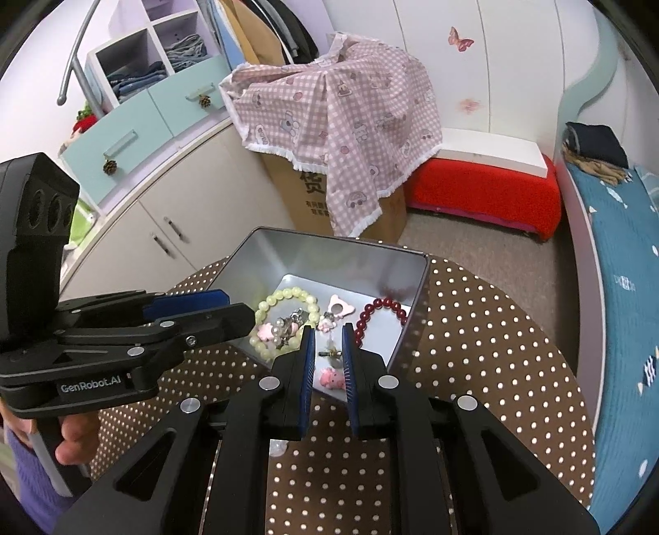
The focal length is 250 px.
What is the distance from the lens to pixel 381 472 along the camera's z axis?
0.408ft

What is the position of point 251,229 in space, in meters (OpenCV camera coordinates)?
(-0.313, -0.190, 1.045)

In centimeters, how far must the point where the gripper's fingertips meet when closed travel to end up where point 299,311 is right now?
9.5

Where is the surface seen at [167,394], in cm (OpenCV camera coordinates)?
(-16.2, 12.5, 20.6)

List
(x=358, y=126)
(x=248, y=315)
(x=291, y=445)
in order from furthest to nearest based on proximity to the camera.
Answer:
(x=358, y=126) > (x=291, y=445) > (x=248, y=315)

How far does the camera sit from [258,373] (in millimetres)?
198

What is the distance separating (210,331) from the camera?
10.9cm

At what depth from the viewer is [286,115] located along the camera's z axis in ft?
2.24

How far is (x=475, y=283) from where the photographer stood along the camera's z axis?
0.19 m

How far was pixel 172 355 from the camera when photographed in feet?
0.29

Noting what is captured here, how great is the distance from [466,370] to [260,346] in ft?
0.54

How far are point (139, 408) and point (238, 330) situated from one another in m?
0.22

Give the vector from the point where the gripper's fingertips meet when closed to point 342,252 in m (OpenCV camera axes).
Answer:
(0.012, -0.052, 0.049)

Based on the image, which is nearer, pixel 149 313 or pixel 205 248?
pixel 149 313

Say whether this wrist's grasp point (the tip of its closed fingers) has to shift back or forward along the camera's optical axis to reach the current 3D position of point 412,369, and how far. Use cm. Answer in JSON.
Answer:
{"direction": "forward", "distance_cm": 3.5}

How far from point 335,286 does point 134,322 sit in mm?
166

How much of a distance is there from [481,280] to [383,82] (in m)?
0.85

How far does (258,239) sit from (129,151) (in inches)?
32.09

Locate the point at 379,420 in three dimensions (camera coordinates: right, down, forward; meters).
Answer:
(0.016, 0.044, 0.066)

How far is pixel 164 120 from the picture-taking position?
657 millimetres

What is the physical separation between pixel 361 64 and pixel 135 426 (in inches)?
38.70

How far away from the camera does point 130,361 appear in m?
0.06

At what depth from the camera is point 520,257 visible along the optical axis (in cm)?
92.1

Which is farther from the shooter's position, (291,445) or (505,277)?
(505,277)

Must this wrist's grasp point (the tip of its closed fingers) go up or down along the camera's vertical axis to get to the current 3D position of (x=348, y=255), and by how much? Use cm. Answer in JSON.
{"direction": "up", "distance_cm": 5.0}

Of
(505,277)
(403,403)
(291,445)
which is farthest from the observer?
(505,277)

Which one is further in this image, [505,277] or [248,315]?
[505,277]
